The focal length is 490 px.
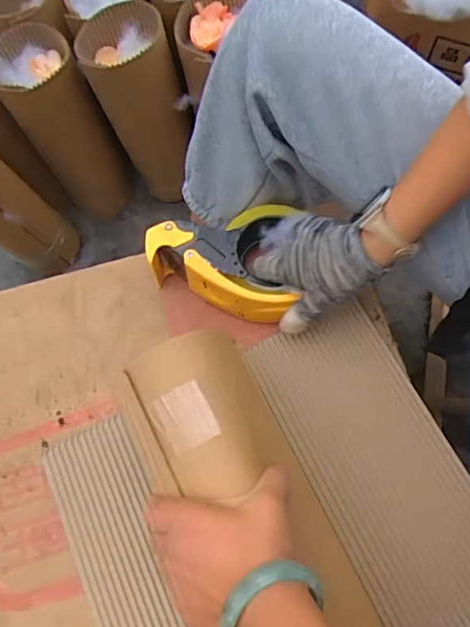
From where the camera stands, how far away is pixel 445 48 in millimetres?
561

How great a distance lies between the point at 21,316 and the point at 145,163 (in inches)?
12.02

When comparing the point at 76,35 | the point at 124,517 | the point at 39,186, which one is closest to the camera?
the point at 124,517

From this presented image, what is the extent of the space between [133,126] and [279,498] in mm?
500

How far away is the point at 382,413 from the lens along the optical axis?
47.0 cm

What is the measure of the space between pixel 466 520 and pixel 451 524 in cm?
1.3

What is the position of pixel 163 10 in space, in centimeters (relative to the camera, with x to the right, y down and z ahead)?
(-8.1, -34.6, 55.1)

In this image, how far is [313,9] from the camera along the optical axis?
0.371 metres

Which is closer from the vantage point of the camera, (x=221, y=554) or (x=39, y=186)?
(x=221, y=554)

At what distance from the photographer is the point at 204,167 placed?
1.656ft

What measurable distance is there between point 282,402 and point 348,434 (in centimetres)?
6.9

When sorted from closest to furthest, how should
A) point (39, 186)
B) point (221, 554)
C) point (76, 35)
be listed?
point (221, 554) → point (76, 35) → point (39, 186)

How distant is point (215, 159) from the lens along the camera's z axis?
1.618 feet

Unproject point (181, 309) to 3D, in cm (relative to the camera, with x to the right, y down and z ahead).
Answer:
(-5.5, -0.4, 51.6)

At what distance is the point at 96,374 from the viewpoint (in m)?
0.494

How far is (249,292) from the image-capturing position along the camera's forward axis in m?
0.454

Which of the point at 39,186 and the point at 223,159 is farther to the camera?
the point at 39,186

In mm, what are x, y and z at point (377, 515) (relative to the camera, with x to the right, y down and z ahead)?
(127, 180, 441)

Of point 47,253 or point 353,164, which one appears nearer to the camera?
point 353,164

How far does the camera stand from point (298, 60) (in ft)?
1.232

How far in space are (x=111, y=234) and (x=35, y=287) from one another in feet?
0.980

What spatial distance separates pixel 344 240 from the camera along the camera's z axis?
0.417 m

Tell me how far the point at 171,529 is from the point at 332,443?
195 mm
